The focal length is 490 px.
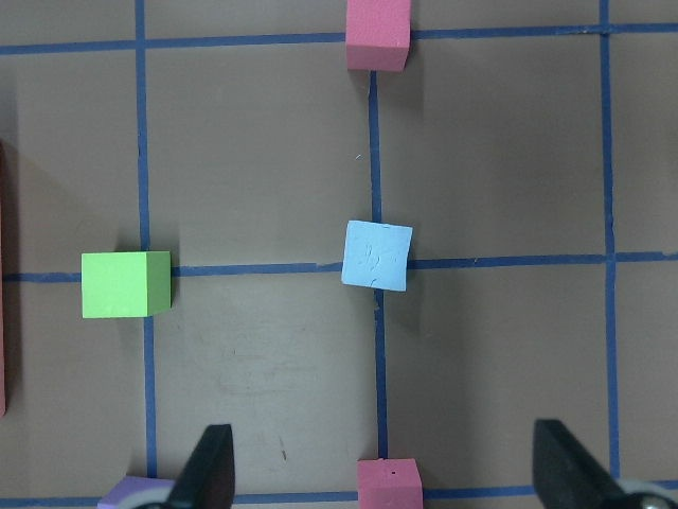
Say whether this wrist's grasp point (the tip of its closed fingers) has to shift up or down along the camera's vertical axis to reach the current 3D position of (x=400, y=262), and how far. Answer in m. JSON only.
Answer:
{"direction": "up", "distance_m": 0.052}

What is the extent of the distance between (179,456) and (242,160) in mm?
316

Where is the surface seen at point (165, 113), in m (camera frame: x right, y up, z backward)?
(-0.184, 0.149, -0.514)

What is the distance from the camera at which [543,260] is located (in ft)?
1.676

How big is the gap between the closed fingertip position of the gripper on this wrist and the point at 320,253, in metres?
0.360

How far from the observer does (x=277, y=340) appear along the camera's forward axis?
513 millimetres

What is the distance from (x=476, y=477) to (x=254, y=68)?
48.5 centimetres

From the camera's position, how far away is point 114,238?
0.514 m

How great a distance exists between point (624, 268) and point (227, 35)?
480mm

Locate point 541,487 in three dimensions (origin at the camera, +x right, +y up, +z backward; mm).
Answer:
(57, -66, -139)

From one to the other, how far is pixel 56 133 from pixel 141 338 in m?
0.233

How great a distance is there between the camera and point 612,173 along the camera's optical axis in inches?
20.09

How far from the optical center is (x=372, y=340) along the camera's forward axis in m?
0.513

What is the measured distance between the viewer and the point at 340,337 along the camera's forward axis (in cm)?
51.3

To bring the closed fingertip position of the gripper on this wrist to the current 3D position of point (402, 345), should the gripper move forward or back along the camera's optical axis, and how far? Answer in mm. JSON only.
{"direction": "forward", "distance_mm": 352}

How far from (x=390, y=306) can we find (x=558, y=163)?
23.0 cm

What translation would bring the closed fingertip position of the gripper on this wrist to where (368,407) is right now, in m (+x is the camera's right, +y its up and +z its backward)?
(0.015, -0.100, -0.353)

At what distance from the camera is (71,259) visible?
20.25 inches

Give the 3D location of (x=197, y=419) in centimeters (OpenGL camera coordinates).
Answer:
(-15.1, -17.0, -51.4)

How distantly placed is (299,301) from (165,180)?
0.188 m

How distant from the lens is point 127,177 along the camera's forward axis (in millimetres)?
514

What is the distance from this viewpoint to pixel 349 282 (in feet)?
1.486
